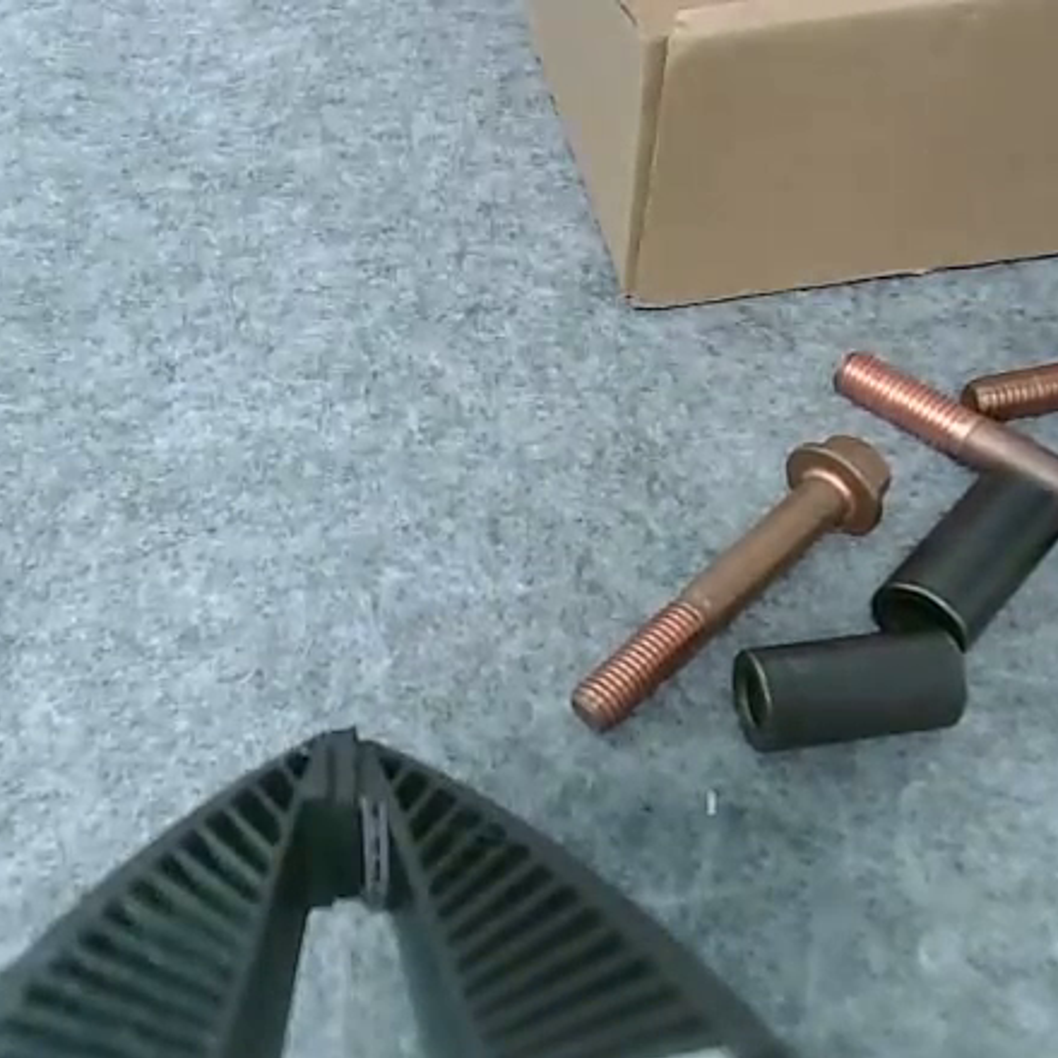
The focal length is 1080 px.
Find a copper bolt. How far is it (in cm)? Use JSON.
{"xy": [837, 479], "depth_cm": 20.3}
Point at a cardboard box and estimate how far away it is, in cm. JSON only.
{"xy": [768, 145], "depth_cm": 21.0}
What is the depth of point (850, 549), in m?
0.210
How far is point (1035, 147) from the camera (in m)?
0.219
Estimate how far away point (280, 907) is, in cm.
10.3
